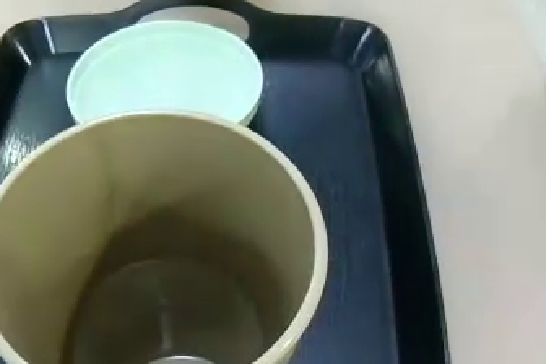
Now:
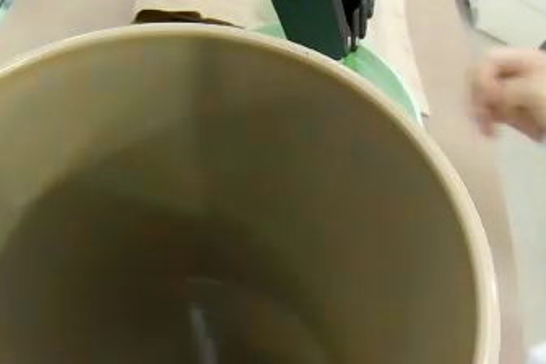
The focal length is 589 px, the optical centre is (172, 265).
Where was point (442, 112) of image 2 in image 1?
out of view
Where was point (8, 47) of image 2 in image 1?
out of view
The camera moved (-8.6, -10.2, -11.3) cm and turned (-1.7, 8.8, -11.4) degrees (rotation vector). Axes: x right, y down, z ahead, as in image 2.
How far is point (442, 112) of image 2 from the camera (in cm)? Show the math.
In image 1: out of view, so can't triangulate
Estimated depth ≈ 64.3 cm
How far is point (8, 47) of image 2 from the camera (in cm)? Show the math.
In image 1: out of view, so can't triangulate
Estimated depth ≈ 57.8 cm
